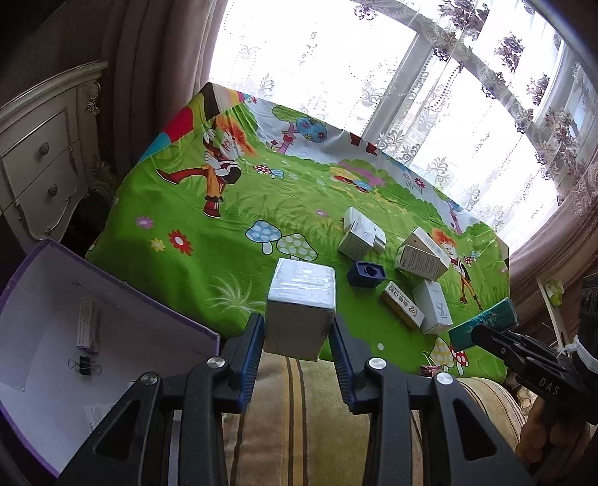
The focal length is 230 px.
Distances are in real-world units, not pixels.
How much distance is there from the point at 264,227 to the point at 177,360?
0.732 ft

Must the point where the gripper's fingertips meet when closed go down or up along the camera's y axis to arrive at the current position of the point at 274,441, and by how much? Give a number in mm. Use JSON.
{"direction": "down", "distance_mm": 89}

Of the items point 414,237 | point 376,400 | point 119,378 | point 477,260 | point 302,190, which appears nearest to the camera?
point 376,400

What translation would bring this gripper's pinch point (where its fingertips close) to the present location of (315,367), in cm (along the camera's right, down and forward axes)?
(1.9, 6.5, 6.2)

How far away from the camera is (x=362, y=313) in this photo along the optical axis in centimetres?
28.6

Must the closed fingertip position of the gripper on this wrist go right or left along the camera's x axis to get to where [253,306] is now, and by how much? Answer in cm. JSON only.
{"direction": "left", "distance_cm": 4.4}

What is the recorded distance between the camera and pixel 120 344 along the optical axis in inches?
9.31

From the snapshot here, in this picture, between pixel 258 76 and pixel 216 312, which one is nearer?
pixel 216 312

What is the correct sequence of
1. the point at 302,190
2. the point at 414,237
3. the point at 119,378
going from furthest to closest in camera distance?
the point at 302,190 → the point at 414,237 → the point at 119,378

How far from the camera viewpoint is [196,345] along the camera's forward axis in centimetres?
23.7

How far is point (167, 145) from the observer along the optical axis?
0.267m

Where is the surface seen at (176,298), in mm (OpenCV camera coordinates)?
(-121, 41, 211)

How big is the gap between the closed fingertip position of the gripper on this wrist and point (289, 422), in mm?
82

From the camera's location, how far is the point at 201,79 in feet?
1.458

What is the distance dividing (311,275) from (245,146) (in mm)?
425

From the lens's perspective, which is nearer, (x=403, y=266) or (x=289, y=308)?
(x=289, y=308)

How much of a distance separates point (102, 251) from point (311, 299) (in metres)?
0.251

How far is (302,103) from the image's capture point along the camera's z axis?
60.6cm

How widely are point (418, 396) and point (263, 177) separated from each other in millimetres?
412

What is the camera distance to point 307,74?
0.526 meters

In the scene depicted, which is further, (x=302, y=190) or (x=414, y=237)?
(x=302, y=190)

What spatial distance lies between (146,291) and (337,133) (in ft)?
2.077

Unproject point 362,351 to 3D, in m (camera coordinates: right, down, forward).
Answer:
(0.028, 0.038, 0.085)

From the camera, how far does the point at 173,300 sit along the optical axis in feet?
0.687

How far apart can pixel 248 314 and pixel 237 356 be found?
0.510 feet

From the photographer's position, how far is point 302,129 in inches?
22.53

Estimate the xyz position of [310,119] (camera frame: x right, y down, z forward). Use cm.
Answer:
(4.6, -40.8, 58.6)
